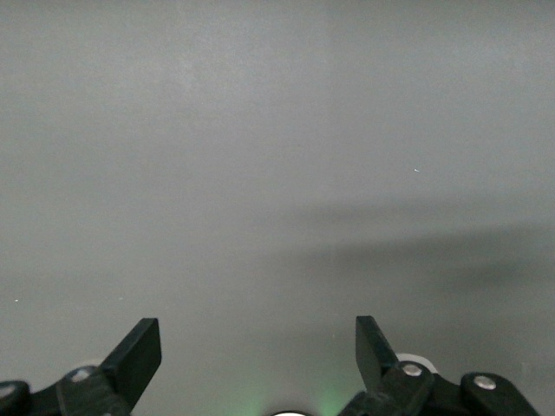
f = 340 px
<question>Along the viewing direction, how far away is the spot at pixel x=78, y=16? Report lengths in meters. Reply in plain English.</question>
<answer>From the lens, the spot at pixel x=78, y=16 is about 0.486 meters away.</answer>
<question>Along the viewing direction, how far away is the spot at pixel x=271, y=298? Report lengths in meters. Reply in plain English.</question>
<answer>From the lens, the spot at pixel x=271, y=298 is about 0.595 meters away.</answer>
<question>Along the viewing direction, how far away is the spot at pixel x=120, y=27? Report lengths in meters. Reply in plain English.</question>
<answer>From the lens, the spot at pixel x=120, y=27 is about 0.489 meters away.</answer>
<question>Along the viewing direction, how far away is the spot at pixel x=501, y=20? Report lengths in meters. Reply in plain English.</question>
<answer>From the lens, the spot at pixel x=501, y=20 is about 0.484 meters away.</answer>
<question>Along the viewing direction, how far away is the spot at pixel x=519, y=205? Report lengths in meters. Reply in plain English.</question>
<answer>From the lens, the spot at pixel x=519, y=205 is about 0.552 meters away.</answer>
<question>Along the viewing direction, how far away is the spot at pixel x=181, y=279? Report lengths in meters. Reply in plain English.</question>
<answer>From the lens, the spot at pixel x=181, y=279 is about 0.588 meters away.</answer>
